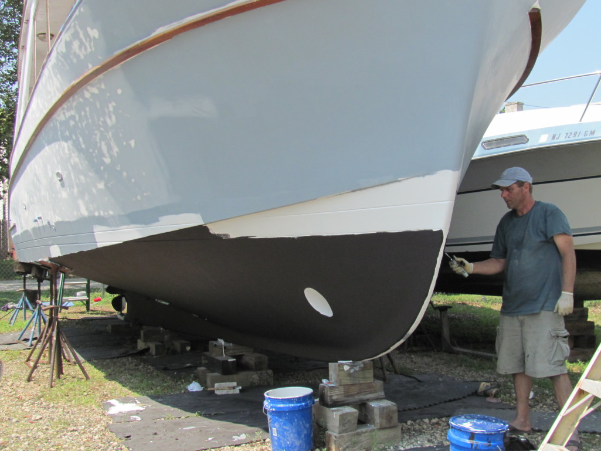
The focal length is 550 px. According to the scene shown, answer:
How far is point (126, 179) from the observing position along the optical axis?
302 cm

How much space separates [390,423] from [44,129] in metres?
3.18

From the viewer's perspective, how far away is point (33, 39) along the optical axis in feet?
15.8

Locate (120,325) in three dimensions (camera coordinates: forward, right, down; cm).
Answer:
(708, -232, 129)

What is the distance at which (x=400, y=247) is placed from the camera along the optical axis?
2.36 metres

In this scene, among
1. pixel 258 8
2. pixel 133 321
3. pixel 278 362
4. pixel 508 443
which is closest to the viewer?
pixel 258 8

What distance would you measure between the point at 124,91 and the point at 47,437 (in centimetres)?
200

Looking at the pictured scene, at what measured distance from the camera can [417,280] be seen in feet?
7.88

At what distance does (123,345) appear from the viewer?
6.09m

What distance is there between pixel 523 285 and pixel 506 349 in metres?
0.39

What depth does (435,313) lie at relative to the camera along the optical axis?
8783 millimetres

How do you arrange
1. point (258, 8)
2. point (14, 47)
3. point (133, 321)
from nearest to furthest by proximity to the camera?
point (258, 8)
point (133, 321)
point (14, 47)

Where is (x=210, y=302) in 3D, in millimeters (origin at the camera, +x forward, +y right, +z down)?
(3613, -594, 511)

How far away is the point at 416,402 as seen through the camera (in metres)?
3.73

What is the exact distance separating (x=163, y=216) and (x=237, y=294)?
26.1 inches

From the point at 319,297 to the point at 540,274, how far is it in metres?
1.21

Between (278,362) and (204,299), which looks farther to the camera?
(278,362)

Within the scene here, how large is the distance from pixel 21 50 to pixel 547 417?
629 cm

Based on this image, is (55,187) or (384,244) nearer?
(384,244)

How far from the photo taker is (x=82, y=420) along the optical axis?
3436 mm

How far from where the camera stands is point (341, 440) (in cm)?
277

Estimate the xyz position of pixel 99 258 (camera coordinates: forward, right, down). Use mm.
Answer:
(3838, -1398, 229)

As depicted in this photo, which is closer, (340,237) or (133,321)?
(340,237)
